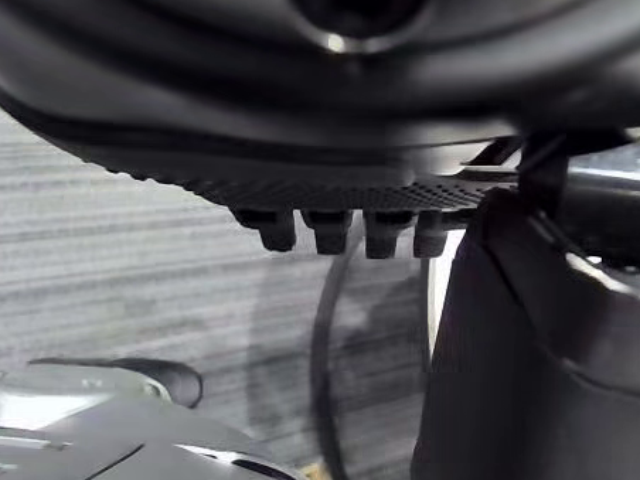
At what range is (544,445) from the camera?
0.043 m

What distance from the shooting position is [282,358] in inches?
24.10

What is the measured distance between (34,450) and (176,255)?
493 millimetres

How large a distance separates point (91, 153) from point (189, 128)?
1.8 centimetres

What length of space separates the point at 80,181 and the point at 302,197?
0.608m

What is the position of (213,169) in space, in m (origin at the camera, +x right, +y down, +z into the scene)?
(-0.016, -0.011, 0.069)

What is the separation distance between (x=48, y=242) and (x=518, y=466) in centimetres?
64.2

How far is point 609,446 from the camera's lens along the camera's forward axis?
0.040 meters

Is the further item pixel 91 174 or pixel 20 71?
pixel 91 174

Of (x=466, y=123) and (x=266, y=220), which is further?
(x=266, y=220)

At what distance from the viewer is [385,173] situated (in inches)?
2.50

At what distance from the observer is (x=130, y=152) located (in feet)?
0.213

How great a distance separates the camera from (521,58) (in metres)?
0.043

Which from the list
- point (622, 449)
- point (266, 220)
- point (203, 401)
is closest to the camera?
point (622, 449)

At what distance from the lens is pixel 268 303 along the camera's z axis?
626mm

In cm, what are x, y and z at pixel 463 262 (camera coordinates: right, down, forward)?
(2.1, 0.3, 6.1)

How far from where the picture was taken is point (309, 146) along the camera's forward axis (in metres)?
0.059

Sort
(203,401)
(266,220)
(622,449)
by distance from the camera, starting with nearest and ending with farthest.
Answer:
(622,449), (266,220), (203,401)

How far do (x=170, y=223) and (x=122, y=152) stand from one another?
580 millimetres

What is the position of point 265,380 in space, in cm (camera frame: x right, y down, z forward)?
(-7.8, 20.3, 60.0)

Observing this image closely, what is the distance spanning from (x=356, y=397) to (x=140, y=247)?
0.376 meters

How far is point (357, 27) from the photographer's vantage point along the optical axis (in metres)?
0.046

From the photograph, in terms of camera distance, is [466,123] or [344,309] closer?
[466,123]
